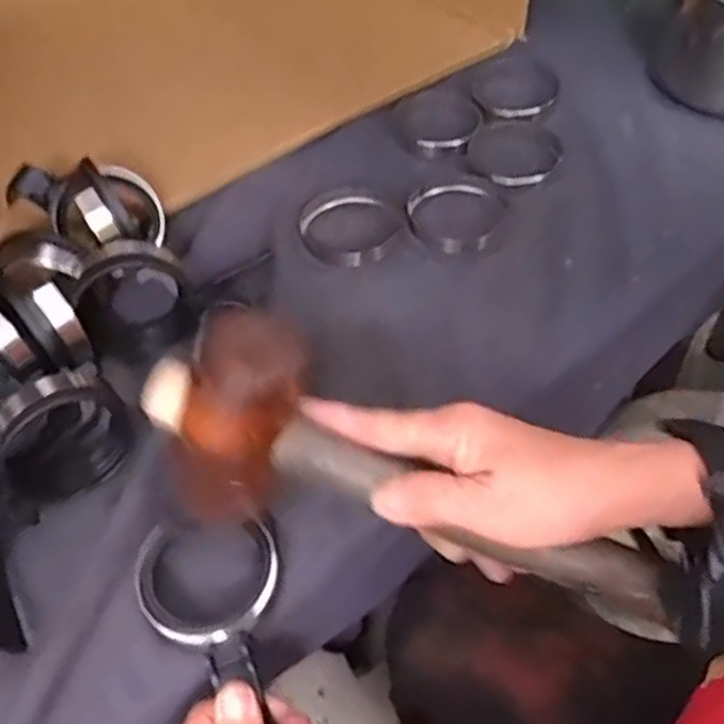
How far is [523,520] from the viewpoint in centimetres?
32.6

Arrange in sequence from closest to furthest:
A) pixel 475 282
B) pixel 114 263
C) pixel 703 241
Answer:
pixel 114 263, pixel 475 282, pixel 703 241

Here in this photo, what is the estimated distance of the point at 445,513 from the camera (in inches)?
13.17

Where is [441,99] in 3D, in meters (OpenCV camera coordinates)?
(0.062, -0.203, 0.595)

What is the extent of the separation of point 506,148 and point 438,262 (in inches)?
4.95

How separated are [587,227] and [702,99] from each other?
18.4 cm

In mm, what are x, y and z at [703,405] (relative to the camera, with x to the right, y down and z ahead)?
(301, 38, 675)

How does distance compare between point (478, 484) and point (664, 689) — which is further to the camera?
point (664, 689)

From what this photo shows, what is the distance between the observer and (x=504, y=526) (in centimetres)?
32.8

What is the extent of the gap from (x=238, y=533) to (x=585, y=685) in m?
0.207

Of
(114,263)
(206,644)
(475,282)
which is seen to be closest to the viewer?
(206,644)

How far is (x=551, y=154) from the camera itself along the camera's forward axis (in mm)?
580

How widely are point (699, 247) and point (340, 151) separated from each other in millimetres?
278

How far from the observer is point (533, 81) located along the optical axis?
0.620 metres

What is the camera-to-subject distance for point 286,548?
41.3 cm

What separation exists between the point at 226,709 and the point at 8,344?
0.231 meters

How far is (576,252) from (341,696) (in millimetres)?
544

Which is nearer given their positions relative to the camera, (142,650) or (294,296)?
(142,650)

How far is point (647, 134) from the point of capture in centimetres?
58.9

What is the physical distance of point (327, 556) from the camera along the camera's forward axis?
42.2cm

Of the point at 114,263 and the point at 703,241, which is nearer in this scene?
the point at 114,263

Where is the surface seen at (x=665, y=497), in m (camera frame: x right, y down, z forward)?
(0.128, 0.057, 0.324)

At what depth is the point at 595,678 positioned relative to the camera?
41.8 centimetres
